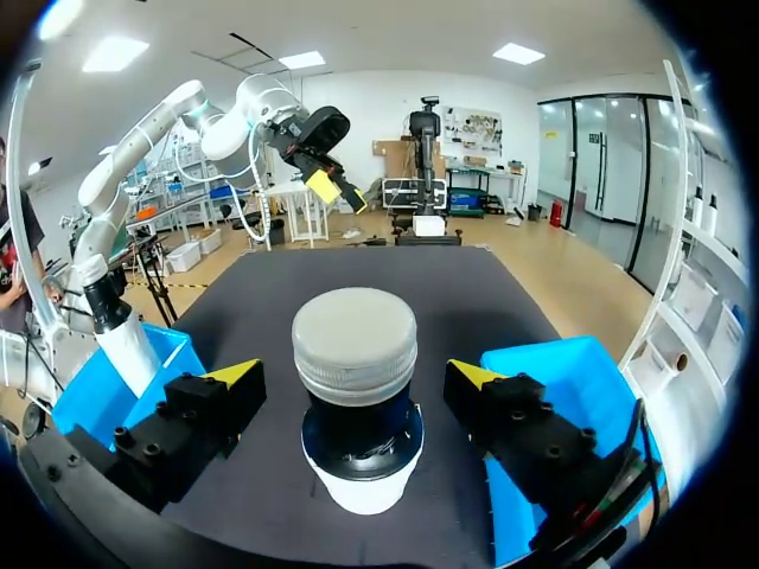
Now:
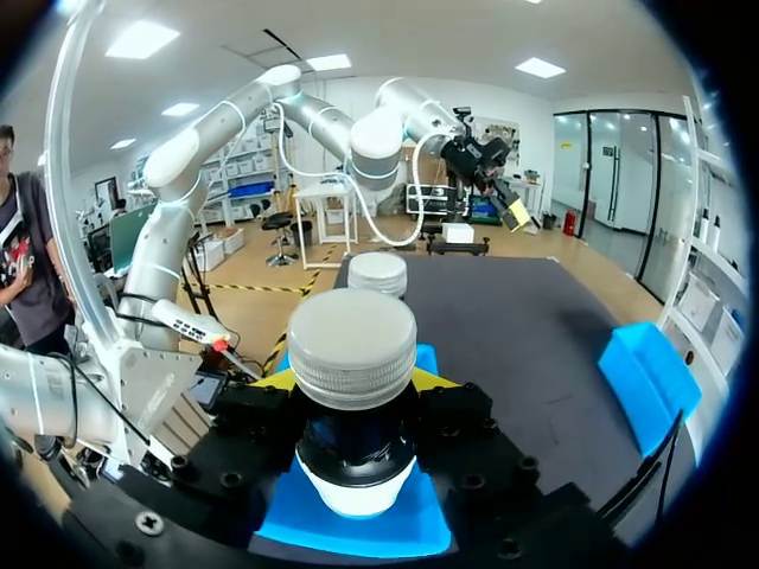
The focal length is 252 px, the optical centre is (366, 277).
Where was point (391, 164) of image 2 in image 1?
[241, 162]
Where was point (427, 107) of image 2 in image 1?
[268, 95]
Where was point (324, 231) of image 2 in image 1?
[296, 229]
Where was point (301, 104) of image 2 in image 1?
[201, 114]
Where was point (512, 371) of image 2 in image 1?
hidden
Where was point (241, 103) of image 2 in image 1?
[147, 126]
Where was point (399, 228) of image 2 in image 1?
[372, 223]
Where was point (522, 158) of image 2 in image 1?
[505, 148]
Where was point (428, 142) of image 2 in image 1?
[259, 132]
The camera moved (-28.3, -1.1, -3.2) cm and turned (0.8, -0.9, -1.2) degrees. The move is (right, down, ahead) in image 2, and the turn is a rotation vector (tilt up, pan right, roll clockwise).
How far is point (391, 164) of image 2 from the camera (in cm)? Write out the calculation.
Match in image 1: (241, 162)
Lens distortion: too large to triangulate
Depth ≈ 44.6 cm
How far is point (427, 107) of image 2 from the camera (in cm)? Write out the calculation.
Match in image 1: (268, 95)
Lens distortion: too large to triangulate
Depth ≈ 37.2 cm
